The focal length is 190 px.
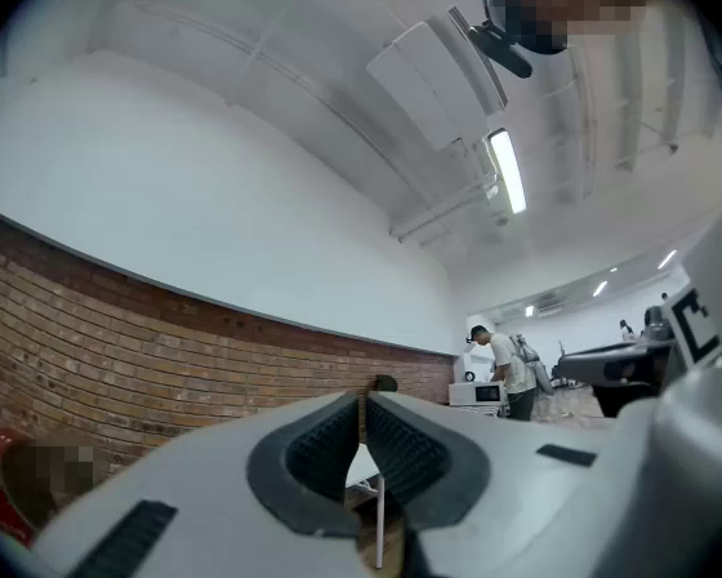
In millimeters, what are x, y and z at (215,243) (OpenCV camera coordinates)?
(-751, -242, 854)

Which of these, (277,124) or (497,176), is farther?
(497,176)

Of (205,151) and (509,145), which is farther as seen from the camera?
(509,145)

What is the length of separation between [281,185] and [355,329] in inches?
47.57

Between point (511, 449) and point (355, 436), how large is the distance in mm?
81

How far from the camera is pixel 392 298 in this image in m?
1.866

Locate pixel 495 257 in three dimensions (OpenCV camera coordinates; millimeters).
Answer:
(2284, -547, 2899)

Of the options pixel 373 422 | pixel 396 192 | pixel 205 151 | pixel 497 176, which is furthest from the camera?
pixel 396 192

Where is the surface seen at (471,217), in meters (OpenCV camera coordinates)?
(1.531, -1.002, 2.411)

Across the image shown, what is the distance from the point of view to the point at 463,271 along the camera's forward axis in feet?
10.543

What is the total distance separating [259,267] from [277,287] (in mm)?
149

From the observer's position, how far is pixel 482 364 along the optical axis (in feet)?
12.434

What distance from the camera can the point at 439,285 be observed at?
2.934 m

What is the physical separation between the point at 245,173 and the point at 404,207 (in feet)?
6.031

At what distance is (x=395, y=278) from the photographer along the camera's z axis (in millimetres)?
2019

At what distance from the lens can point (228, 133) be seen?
3.398 feet

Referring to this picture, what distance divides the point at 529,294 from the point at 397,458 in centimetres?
341.6

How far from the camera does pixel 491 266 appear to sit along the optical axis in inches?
114.37

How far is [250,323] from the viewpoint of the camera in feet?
3.279

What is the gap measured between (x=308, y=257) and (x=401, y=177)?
145.7cm

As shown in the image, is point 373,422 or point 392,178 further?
point 392,178

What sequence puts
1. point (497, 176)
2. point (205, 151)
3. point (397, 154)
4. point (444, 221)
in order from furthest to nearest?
1. point (444, 221)
2. point (397, 154)
3. point (497, 176)
4. point (205, 151)

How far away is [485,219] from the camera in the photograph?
8.047 ft
